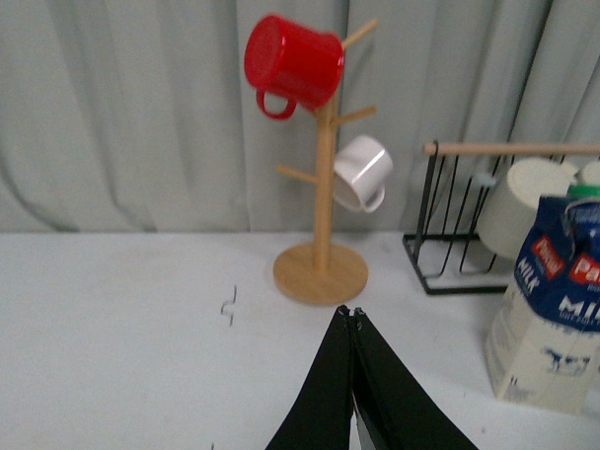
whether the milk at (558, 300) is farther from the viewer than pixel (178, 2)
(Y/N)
N.

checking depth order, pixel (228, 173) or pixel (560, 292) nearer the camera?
pixel (560, 292)

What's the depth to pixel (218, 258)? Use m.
0.559

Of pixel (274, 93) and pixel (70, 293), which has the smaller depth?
pixel (274, 93)

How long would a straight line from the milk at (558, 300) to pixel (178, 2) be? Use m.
0.461

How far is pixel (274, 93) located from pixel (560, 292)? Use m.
0.284

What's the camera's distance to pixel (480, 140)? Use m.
0.523

